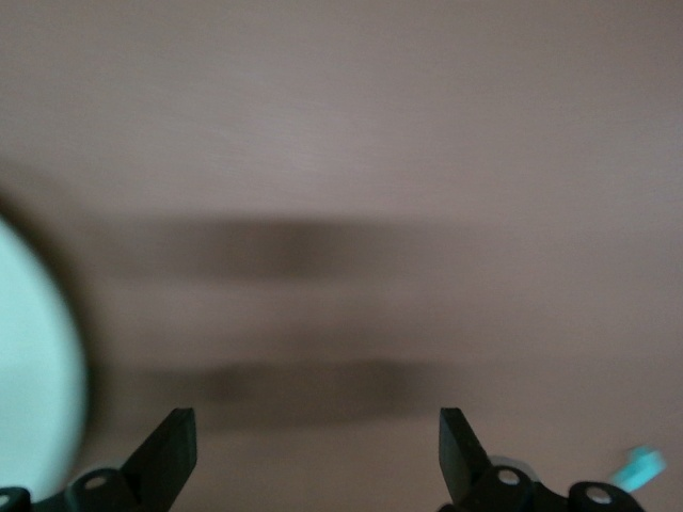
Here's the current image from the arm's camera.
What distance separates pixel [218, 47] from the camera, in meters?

Looks like 0.184 m.

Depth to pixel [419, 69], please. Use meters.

Estimated at 0.197 m.

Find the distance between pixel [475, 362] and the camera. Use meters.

That's 0.226 m.

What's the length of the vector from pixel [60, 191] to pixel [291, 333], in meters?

Best guess: 0.124 m.

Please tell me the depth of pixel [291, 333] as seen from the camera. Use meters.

0.209 m, roughly.

